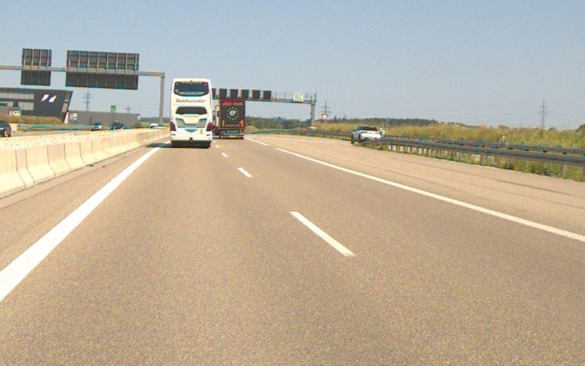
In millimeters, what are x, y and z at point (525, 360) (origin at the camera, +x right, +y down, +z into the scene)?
(1505, 1093, 6962)

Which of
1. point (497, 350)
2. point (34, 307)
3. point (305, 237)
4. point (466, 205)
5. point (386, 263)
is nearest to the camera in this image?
point (497, 350)

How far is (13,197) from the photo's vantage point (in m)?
20.2

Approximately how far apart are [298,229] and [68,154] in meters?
17.7

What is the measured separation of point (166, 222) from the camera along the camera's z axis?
52.0ft

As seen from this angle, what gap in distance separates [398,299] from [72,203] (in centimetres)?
1061

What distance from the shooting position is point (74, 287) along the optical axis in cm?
954

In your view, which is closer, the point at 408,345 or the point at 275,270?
the point at 408,345

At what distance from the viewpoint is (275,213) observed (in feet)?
58.3

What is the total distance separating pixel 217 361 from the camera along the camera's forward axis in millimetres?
6830

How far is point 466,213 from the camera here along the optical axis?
60.7 ft

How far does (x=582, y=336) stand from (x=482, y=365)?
1417 mm

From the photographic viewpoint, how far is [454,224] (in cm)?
1620

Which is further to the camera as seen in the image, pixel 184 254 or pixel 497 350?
pixel 184 254

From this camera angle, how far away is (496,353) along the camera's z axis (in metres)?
7.14

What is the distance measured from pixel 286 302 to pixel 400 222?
778 centimetres

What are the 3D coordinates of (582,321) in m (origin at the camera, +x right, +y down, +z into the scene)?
(2.28, 1.03, 8.47)

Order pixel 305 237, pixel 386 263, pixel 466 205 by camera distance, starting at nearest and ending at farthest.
pixel 386 263 → pixel 305 237 → pixel 466 205

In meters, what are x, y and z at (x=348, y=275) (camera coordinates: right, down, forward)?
(0.55, 0.89, 10.63)

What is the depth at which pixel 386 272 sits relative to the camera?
11.0m

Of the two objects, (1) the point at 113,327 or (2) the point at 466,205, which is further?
(2) the point at 466,205

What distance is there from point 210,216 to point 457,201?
6.27 meters

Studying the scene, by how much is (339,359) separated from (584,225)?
412 inches
